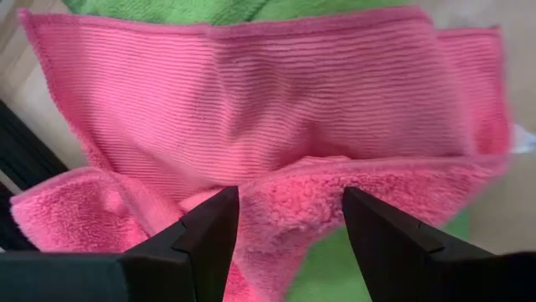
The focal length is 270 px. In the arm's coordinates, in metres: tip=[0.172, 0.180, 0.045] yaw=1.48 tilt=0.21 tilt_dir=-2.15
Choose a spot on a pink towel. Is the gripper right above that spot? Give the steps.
Pink towel: at (296, 108)
Going straight down, the gripper lands at: (296, 192)
Gap right in the picture ≈ -0.002 m
Gap up in the picture ≈ 0.035 m
Picture right, in the arm's axes = (cos(yaw), sin(yaw)) = (cos(1.48), sin(1.48)) = (0.091, 0.996)
Picture up, in the arm's axes = (-sin(yaw), cos(yaw)) = (-0.996, 0.091)
Move = gap right × picture right + gap up × picture up = -0.002 × (0.091, 0.996) + 0.035 × (-0.996, 0.091) = (-0.035, 0.001) m
Target = tip + move = (0.172, 0.180) + (-0.035, 0.001) = (0.137, 0.181) m
Length of the move = √((-0.035)² + 0.001²) = 0.035 m
Lined up (within 0.02 m)? 0.035 ≥ 0.02, so no
